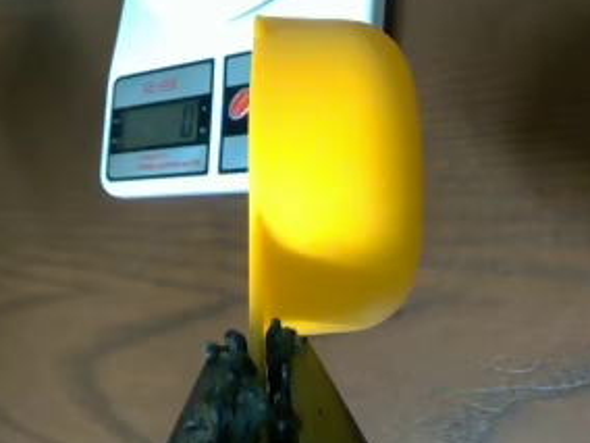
### Longest visible extent of the bright yellow scoop at [335, 134]?
That's around 0.055 m.

